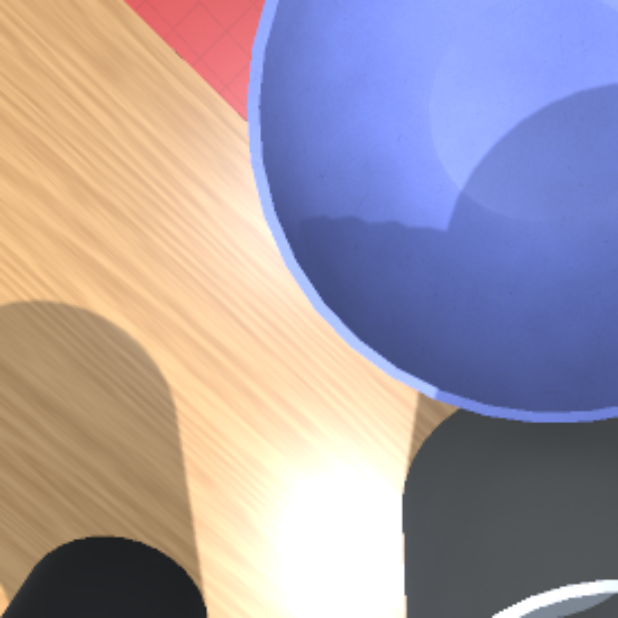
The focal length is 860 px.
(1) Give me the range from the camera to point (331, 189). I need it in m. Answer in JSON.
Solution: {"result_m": 0.239}
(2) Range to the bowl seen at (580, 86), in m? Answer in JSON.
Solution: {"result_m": 0.243}
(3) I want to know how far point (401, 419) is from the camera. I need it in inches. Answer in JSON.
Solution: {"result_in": 11.1}
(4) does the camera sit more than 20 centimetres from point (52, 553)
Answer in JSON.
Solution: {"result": true}
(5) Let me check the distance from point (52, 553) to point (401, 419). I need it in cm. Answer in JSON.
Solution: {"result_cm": 13.0}
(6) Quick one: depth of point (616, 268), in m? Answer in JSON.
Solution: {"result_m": 0.251}
